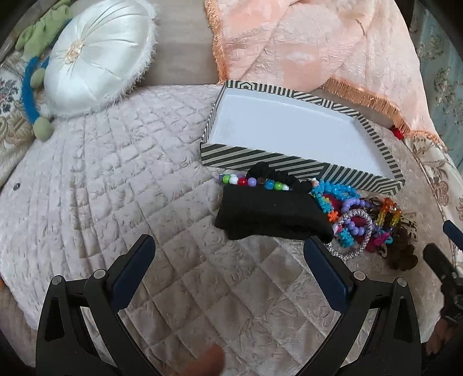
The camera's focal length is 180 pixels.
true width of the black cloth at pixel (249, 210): 0.043 metres
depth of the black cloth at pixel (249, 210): 0.151 metres
